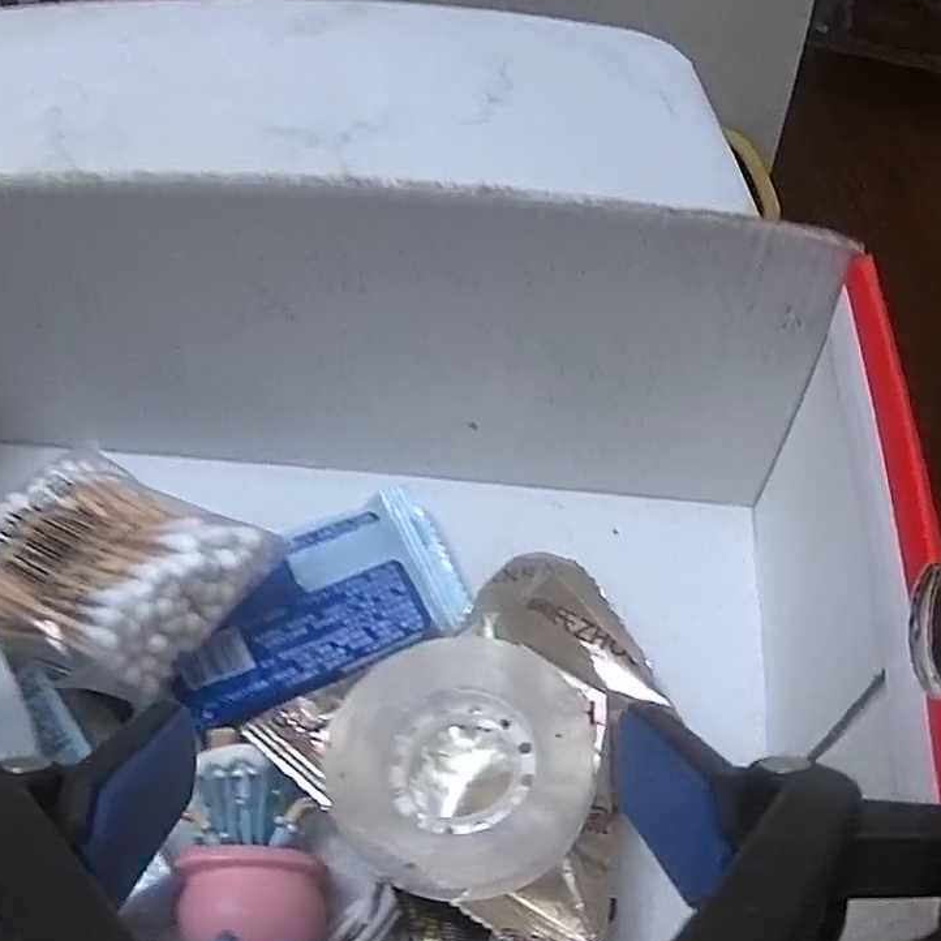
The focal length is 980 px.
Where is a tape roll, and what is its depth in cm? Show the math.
Pixel: (463, 753)
Edges: (329, 795), (592, 742)
Size in pixels = √((592 - 329)² + (795 - 742)²) = 268 px
Actual size ≈ 6.1 cm
Depth = focal length × actual size / size in pixels = 980 × 6.1 / 268 = 22.3 cm
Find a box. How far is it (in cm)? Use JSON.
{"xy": [673, 400], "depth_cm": 28.8}
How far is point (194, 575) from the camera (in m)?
0.228
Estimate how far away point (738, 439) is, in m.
0.294
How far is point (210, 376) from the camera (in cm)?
30.1
